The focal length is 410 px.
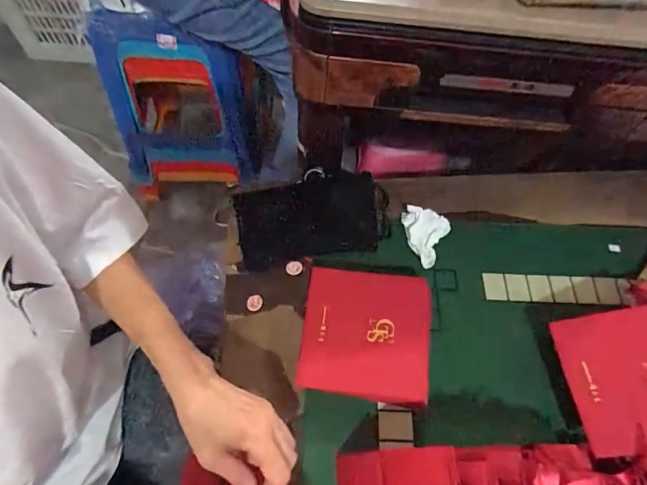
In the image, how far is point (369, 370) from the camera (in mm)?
451

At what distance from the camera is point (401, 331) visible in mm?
466

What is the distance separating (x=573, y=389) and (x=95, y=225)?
0.53m

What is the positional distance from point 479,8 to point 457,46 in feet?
0.12

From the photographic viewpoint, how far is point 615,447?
1.355ft

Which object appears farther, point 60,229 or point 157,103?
point 157,103

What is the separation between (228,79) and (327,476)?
2.448ft

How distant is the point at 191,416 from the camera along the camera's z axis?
14.13 inches

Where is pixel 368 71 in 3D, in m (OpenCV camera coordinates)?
(0.050, -0.188, 0.448)

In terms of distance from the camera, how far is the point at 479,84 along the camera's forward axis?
0.45 metres

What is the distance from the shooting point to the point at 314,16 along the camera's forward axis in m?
0.42

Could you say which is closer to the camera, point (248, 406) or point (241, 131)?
point (248, 406)

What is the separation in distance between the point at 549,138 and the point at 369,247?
272 millimetres

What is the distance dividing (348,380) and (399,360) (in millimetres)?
60

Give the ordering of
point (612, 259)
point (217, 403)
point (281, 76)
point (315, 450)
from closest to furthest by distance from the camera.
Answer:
point (217, 403) → point (315, 450) → point (612, 259) → point (281, 76)

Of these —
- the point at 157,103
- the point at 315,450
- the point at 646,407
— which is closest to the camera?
the point at 646,407

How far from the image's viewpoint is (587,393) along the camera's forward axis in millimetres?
439

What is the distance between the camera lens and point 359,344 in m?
0.46

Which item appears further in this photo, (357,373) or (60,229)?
(357,373)

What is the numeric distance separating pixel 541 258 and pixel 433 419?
264mm

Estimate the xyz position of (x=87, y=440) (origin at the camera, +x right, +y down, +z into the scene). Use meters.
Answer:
(-0.265, 0.222, 0.457)

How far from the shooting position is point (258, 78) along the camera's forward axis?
0.84 m

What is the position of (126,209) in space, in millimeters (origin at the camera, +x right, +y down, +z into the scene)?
(-209, -35, 433)
